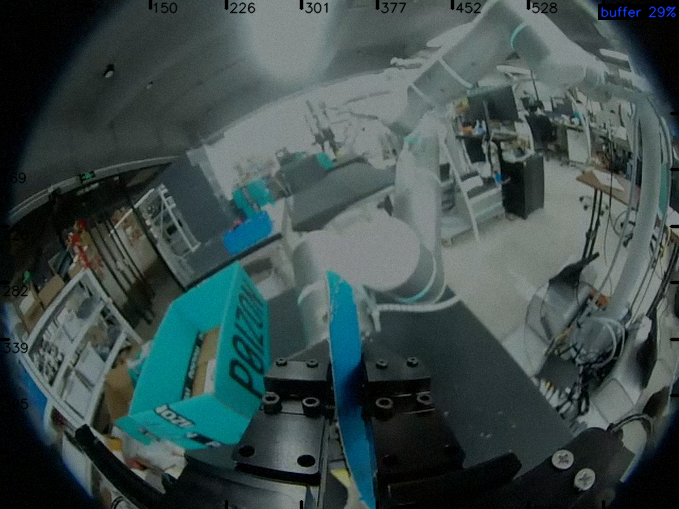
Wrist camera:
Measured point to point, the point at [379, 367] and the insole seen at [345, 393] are 2.0cm apart.
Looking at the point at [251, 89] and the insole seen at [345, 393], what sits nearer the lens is the insole seen at [345, 393].
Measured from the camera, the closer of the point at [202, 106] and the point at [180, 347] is the point at [180, 347].
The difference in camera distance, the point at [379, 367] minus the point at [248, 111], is -342.0cm.
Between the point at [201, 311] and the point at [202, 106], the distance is 463.3cm.
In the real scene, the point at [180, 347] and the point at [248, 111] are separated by 470.7cm, point to point.
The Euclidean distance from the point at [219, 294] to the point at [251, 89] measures 470.5cm.
